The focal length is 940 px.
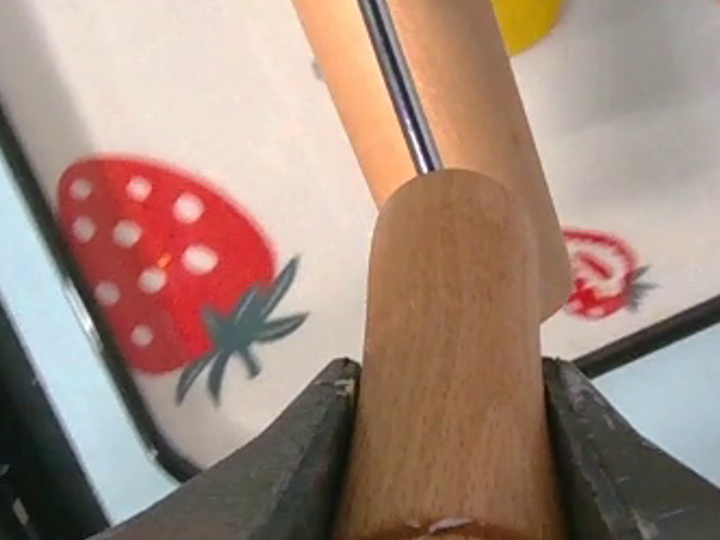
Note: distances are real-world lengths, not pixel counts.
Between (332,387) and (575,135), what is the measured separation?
0.693ft

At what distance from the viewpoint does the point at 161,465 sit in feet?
1.024

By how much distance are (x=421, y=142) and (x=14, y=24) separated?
6.05 inches

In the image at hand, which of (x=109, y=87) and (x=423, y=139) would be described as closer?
(x=423, y=139)

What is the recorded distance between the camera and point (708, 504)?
3.37 inches

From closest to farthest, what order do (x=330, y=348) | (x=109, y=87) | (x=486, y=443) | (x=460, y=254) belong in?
(x=486, y=443) → (x=460, y=254) → (x=109, y=87) → (x=330, y=348)

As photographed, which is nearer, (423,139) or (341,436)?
(341,436)

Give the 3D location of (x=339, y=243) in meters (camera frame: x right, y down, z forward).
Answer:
(-0.006, -0.008, 0.310)

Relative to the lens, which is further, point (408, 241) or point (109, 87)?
point (109, 87)

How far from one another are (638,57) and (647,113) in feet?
0.064

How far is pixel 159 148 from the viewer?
296 mm

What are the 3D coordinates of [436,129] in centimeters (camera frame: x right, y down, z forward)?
(1.7, -3.0, 19.7)

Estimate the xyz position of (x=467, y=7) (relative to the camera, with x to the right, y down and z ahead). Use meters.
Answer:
(0.023, -0.054, 0.192)

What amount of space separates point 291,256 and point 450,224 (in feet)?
0.557

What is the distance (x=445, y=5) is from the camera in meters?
0.189

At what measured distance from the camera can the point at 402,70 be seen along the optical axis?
18.5 cm

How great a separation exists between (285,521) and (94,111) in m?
0.228

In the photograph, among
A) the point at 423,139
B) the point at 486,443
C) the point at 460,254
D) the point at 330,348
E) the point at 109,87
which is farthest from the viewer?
the point at 330,348

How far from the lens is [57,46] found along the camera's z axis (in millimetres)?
286

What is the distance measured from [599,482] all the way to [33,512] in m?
0.268

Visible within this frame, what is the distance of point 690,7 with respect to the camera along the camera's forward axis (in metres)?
0.311

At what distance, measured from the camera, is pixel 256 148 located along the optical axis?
300 mm

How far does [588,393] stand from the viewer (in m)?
0.122
